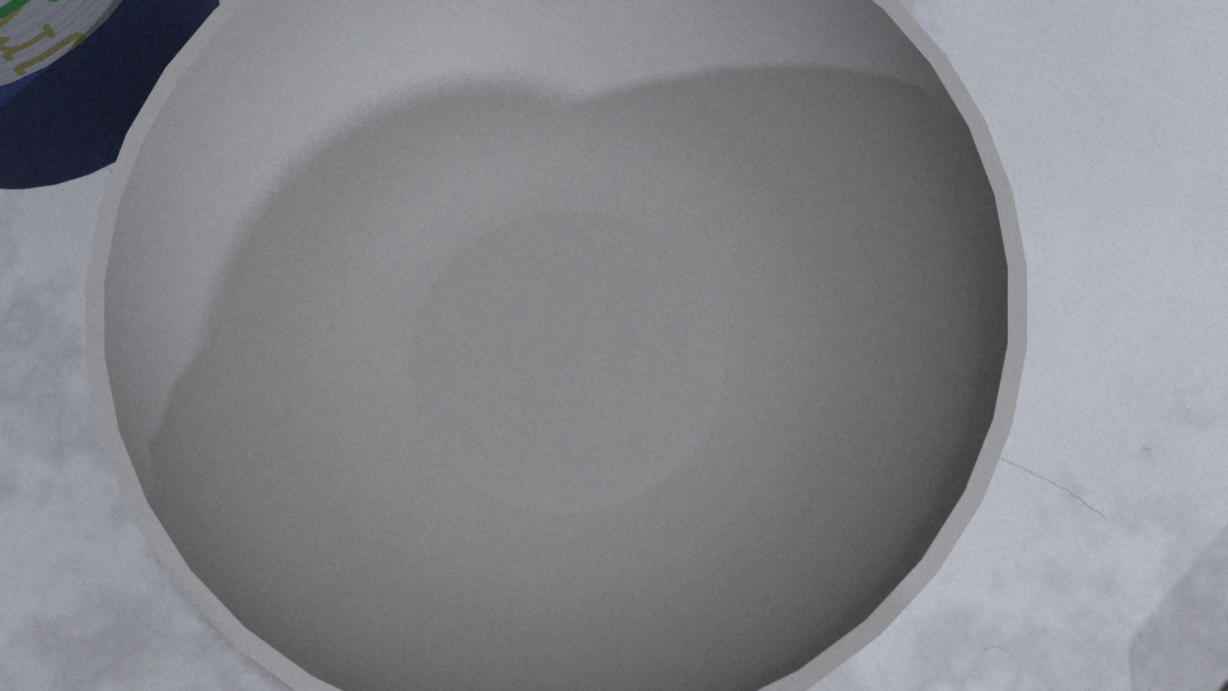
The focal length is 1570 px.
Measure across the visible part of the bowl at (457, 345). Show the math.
Actual span ≈ 14.6 cm
Edge pixels: (85, 345), (1026, 345)
Span in pixels = 1026 - 85 = 941 px
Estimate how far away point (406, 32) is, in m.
0.29
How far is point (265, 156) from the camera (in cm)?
28.1
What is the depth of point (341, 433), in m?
0.28
